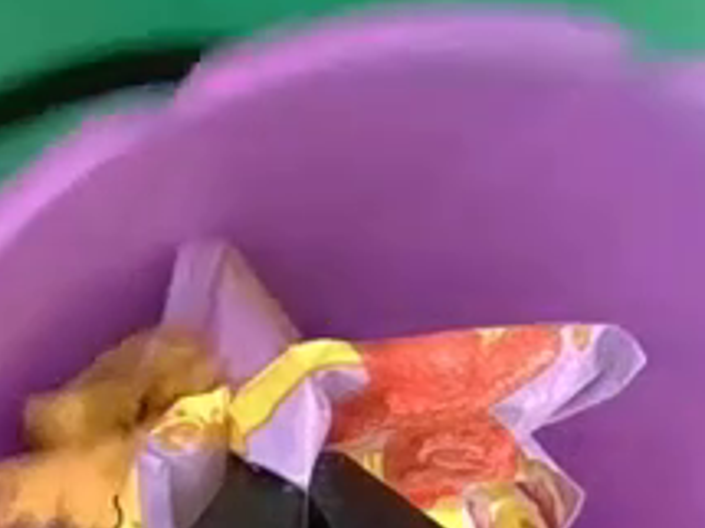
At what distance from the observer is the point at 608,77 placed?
140 millimetres

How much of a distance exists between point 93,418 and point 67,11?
101 millimetres

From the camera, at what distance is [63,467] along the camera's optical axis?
0.205 m

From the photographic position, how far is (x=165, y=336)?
22.0cm

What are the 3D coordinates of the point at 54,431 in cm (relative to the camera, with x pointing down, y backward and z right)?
(3.5, -21.3, -6.2)

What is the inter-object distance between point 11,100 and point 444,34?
148 millimetres

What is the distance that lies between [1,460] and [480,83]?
0.415 feet

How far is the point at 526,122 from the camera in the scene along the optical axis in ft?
0.506

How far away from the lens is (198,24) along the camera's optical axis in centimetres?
26.2

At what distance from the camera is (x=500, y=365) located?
0.123m

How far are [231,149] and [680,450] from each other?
106mm

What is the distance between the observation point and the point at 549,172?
0.168m

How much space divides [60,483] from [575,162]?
11.5 centimetres

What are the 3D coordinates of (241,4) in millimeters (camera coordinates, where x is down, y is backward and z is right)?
(-64, -266, -29)

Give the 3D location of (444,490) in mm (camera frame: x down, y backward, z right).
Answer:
(25, -120, 10)

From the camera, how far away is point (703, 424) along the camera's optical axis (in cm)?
19.8

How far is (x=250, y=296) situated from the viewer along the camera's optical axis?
0.218 metres
